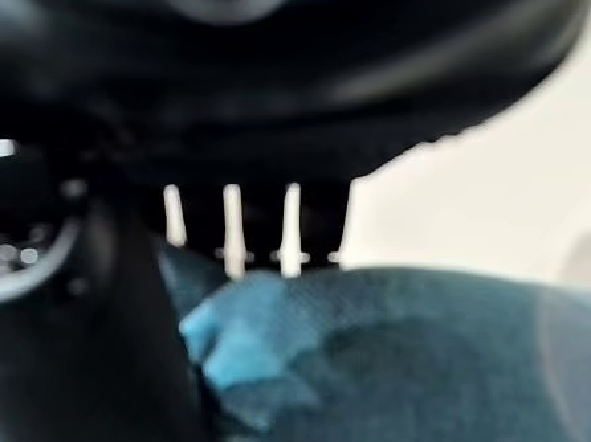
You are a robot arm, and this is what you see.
How far away does the point at (239, 147) sit from the point where this was shot?
0.067m
Is the point at (292, 216) or is the point at (54, 405) the farther one from the camera?
The point at (292, 216)
The point at (541, 332) is how far from the camera?
0.116m
Give me the range from the camera to the point at (300, 266).
0.146m
What is the depth value of the point at (73, 364)?
0.061m
What depth would a depth sensor at the camera report for the point at (76, 400)?
0.064m
